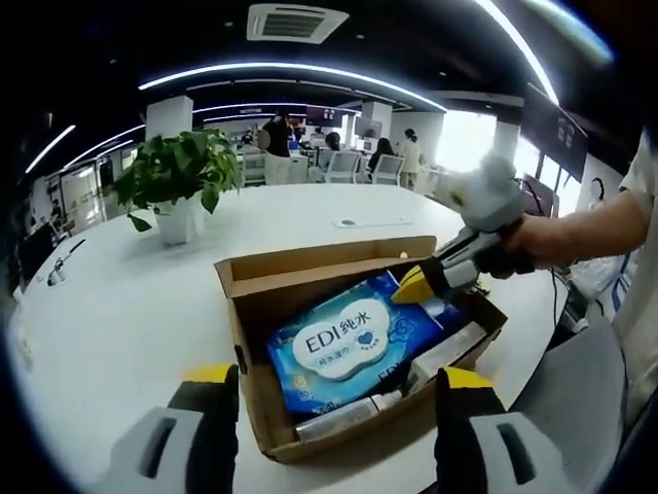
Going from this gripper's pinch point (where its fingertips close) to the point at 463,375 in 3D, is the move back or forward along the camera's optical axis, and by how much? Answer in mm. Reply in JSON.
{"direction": "back", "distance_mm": 38}

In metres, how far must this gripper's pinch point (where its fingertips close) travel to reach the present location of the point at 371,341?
0.089

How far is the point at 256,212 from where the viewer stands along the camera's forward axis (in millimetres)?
669

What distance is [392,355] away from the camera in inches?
7.55

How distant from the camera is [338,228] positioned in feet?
1.970

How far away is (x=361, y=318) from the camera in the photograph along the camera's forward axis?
22.4 cm

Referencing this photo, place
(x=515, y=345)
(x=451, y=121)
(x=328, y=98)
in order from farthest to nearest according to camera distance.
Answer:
(x=328, y=98) → (x=451, y=121) → (x=515, y=345)

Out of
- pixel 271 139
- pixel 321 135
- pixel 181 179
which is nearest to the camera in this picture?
pixel 181 179

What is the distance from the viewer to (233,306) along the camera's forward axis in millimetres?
197

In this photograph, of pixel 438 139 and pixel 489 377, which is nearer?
pixel 489 377

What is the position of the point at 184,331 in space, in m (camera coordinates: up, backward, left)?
(-0.093, -0.250, 0.227)

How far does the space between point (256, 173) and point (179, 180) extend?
2.752m

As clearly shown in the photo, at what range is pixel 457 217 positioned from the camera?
886 mm

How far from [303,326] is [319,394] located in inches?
3.01

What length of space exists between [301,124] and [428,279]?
6783 mm

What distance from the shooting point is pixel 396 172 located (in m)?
2.923

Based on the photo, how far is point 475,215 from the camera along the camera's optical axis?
7.03 inches

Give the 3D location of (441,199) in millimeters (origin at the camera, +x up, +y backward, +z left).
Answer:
(1506, -4162, -2224)

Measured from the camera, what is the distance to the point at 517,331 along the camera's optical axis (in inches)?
11.93

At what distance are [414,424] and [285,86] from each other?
6.166m

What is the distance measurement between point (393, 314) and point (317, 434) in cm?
14.4

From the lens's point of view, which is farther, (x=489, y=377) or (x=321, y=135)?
(x=321, y=135)

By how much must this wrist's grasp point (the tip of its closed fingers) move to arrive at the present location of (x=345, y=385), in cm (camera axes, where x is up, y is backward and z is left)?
(-5.7, -5.6, -0.9)

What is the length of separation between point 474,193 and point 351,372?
0.675 feet

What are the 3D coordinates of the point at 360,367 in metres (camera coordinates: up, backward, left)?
(-0.092, -0.187, -0.020)

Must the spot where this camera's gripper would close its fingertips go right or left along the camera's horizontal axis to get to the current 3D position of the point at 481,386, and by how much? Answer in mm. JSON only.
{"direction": "right", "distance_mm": 69}

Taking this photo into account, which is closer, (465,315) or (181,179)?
(465,315)
